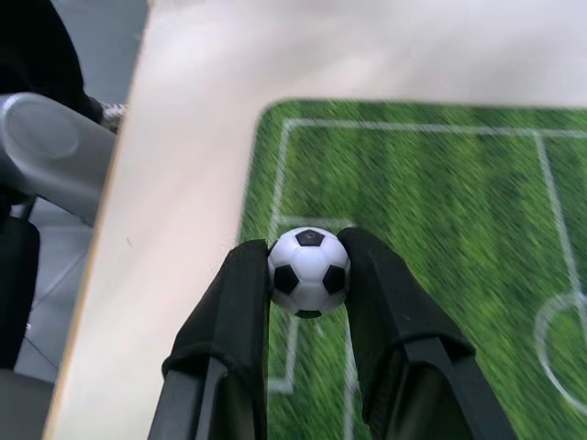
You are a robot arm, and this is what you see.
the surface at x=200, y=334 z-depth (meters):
0.06
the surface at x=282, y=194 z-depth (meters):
0.14
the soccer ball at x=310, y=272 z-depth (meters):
0.08
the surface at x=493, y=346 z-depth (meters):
0.11
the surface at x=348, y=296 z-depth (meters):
0.09
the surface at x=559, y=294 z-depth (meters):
0.12
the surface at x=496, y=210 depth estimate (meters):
0.13
